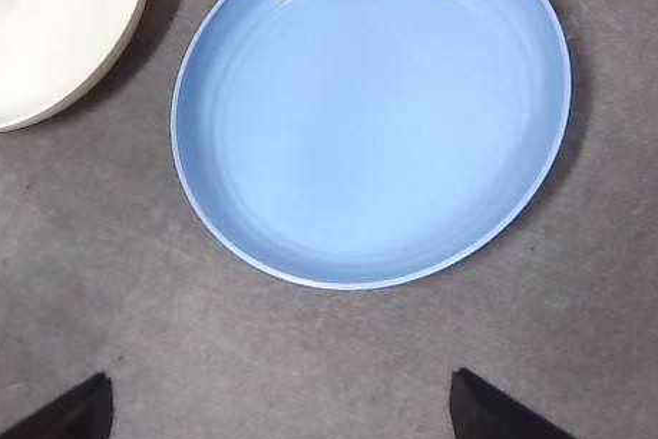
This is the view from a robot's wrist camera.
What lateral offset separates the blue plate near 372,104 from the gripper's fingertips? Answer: Right 48 millimetres.
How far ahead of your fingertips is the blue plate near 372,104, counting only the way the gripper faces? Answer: 243 millimetres.
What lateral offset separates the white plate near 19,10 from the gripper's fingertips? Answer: Left 172 millimetres.
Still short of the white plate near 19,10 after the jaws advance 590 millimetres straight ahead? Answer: No.
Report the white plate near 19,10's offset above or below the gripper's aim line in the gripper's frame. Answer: Up 57 millimetres.
